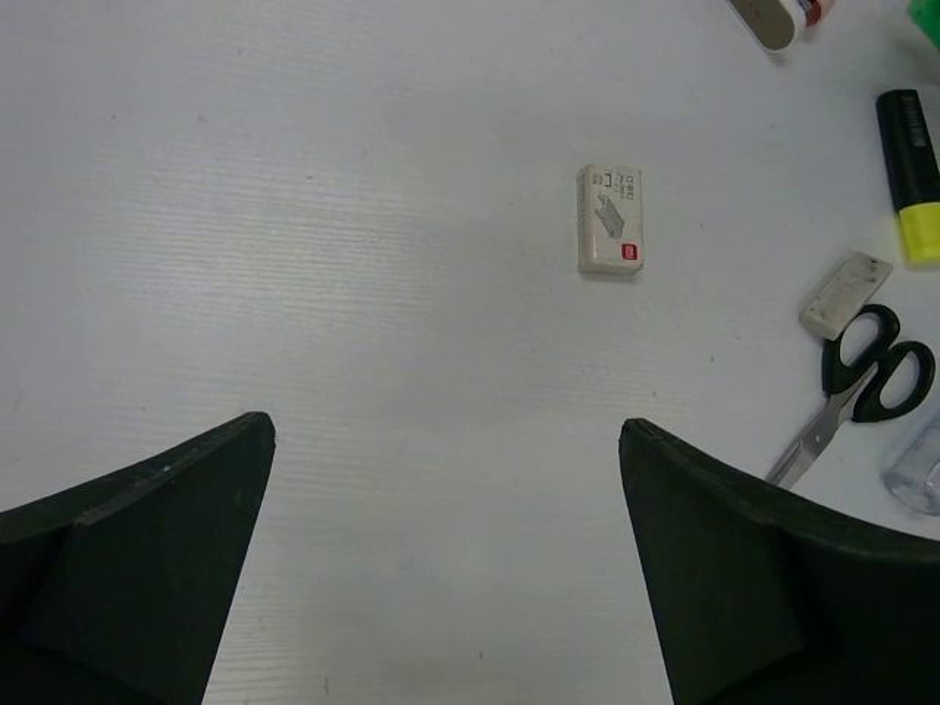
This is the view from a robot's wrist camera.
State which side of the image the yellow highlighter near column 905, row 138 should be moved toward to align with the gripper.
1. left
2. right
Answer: 1
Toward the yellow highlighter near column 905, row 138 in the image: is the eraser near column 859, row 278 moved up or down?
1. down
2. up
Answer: 2
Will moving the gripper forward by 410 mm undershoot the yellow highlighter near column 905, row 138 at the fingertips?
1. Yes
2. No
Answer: 2
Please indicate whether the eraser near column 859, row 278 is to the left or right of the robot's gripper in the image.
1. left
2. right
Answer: 2
